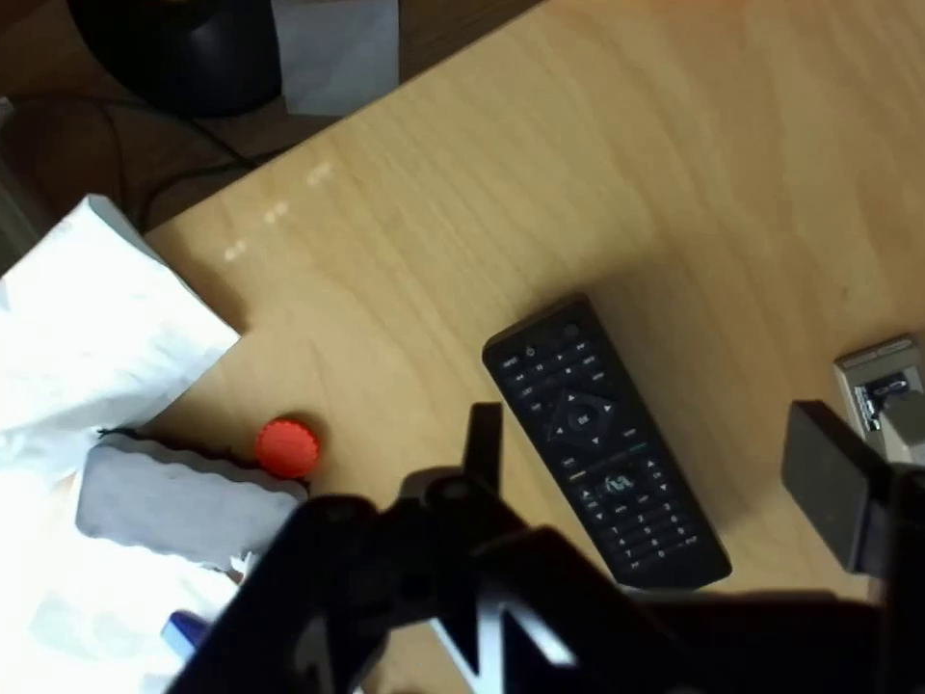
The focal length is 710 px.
The span of the red disc from edge to edge is 3.3 centimetres.
The range from the camera to the red disc is 35.5 centimetres.
Straight-line distance, the grey block at (182, 500) to the red disc at (287, 448): 5.6 centimetres.
